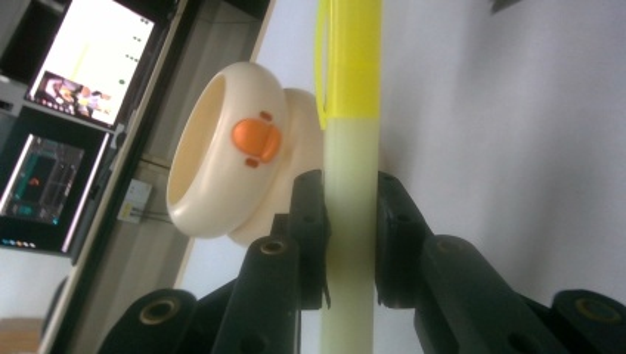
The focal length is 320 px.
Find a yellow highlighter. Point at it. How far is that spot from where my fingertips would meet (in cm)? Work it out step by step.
Where the fingertips would meet: at (340, 198), depth ≈ 11.4 cm
Yellow highlighter: at (349, 19), depth ≈ 8.3 cm
Ahead = object depth - fingertip depth = 8.3 - 11.4 = -3.1 cm
Right of the fingertips ≈ 0.0 cm
Down from the fingertips ≈ -4.9 cm
Straight-line distance = sqrt(ahead^2 + right^2 + down^2) = sqrt((-3.1)^2 + 0.0^2 + (-4.9)^2) = 5.8 cm
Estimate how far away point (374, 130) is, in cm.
8.8
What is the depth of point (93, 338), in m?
1.251
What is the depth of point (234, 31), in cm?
163.4
